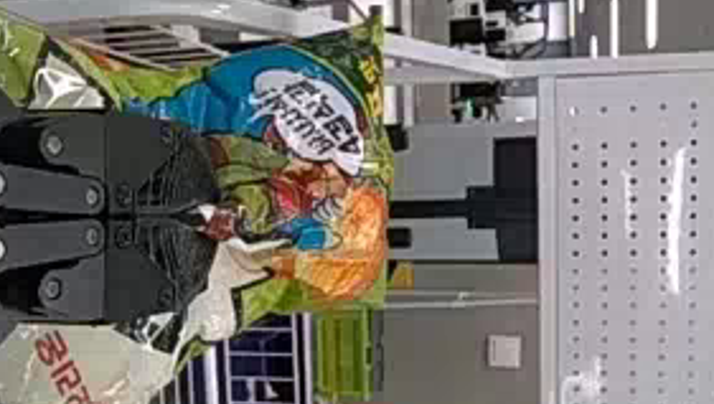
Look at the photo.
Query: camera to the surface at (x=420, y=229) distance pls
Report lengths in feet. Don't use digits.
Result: Seven feet.
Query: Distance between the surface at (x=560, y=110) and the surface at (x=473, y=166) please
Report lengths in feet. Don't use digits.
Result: Six feet.
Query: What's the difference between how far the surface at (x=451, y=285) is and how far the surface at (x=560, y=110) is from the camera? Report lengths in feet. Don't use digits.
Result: Six feet.
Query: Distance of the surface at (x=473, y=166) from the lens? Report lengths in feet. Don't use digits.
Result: Seven feet.
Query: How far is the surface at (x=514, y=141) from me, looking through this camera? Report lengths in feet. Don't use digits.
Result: Five feet.
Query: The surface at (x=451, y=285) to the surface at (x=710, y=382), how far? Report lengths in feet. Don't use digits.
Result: Six feet.
